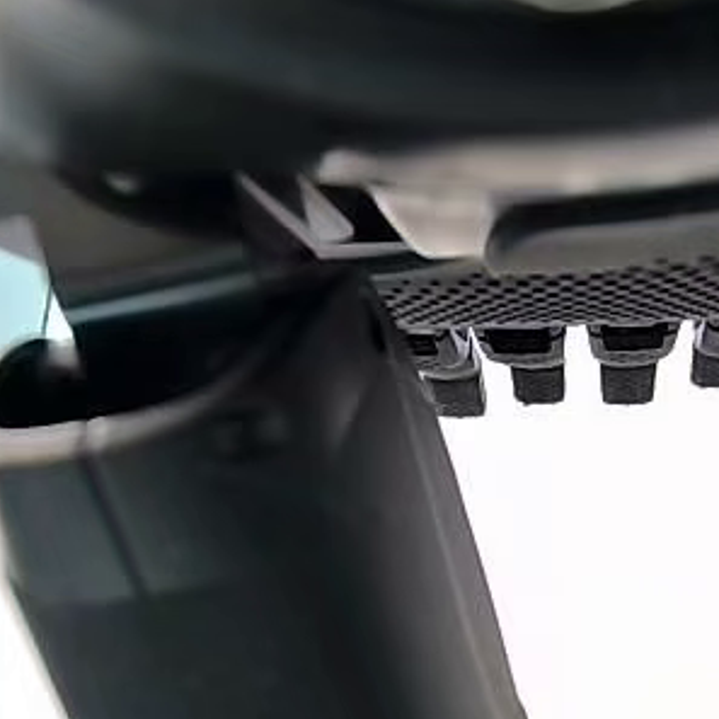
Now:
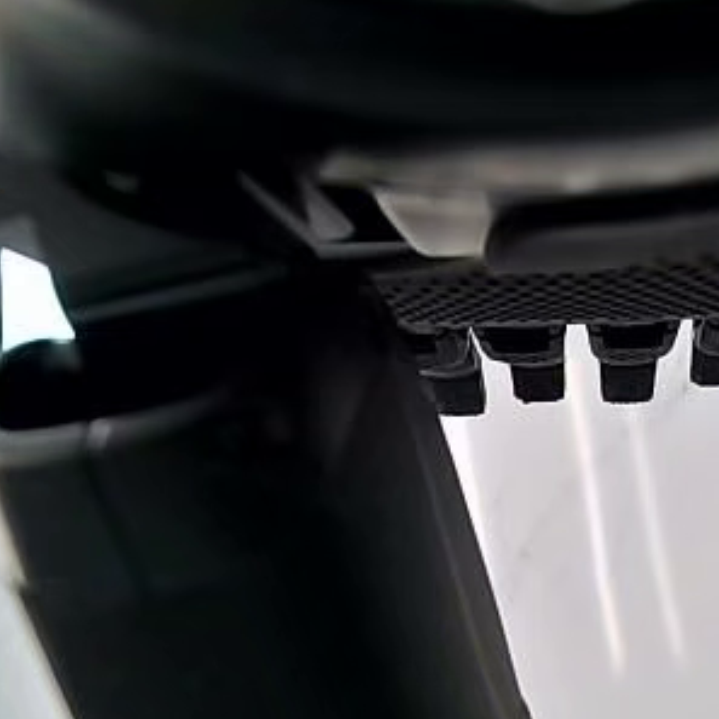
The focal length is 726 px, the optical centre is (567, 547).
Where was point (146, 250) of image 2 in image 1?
on the gripper
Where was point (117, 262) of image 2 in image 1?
on the gripper
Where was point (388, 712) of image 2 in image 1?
on the gripper
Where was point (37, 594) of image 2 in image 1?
on the gripper
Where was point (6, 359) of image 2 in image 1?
on the gripper
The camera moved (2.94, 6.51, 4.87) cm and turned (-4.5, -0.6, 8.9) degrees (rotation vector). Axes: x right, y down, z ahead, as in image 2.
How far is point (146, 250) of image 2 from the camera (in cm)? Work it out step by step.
Same point in image 1: it moves with the camera, so can't triangulate
Depth by eye ≈ 4.8 cm
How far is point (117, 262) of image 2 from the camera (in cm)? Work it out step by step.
Same point in image 1: it moves with the camera, so can't triangulate
Depth by eye ≈ 4.8 cm
